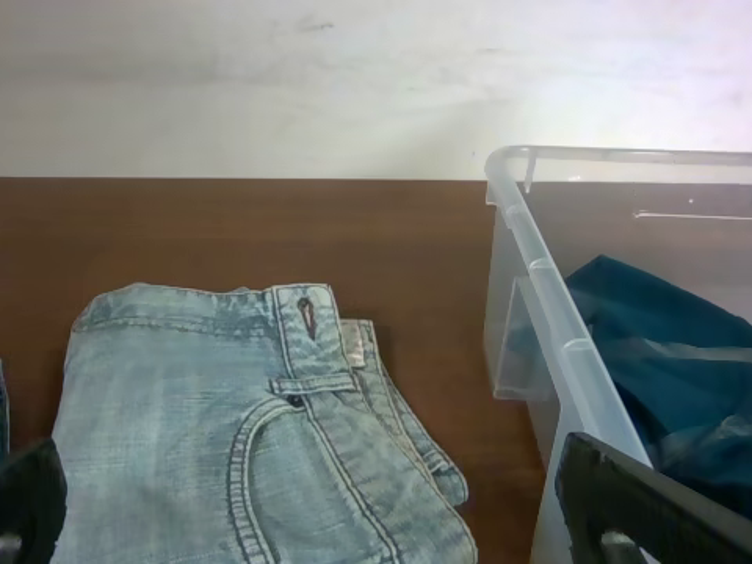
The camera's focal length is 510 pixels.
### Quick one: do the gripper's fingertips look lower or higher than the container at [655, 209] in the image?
Lower

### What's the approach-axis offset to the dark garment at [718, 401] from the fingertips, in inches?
4.3 in

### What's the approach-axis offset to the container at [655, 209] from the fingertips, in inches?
9.4 in

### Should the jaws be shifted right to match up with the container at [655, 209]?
Yes

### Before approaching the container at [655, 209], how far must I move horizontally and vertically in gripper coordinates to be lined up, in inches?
8.5 in to the right, 1.0 in down

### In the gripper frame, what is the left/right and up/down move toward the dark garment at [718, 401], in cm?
18.2 cm to the right, 7.5 cm down

